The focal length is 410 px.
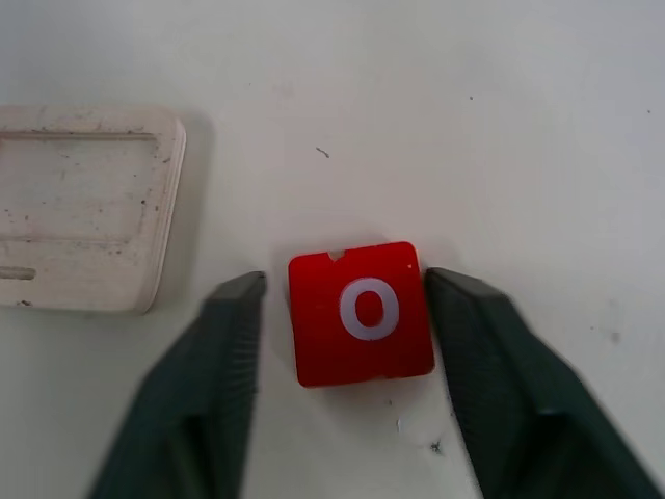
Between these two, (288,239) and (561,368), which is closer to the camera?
(561,368)

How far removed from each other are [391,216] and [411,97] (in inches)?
1.54

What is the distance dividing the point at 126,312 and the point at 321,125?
0.077m

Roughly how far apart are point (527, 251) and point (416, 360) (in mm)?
44

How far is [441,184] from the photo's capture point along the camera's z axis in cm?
11.7

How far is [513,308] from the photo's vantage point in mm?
77

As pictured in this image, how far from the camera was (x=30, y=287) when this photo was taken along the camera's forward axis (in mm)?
109

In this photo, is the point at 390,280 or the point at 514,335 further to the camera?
the point at 390,280

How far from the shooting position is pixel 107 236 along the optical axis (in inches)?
4.41

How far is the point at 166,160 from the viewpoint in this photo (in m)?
0.115

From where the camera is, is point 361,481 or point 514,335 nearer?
point 514,335

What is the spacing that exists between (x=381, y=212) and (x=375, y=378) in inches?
1.81

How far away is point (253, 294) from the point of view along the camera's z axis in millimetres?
90

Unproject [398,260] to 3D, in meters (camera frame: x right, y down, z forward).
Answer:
(0.018, 0.003, 0.101)

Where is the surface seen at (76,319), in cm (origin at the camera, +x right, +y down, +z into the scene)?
(-7.0, 2.0, 11.4)

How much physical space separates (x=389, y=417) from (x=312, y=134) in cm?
8.3

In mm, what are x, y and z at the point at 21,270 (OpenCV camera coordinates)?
(-85, 6, 112)

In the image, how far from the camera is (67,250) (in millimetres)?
111

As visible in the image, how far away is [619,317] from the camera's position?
10.5 cm

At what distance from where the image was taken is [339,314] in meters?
0.099
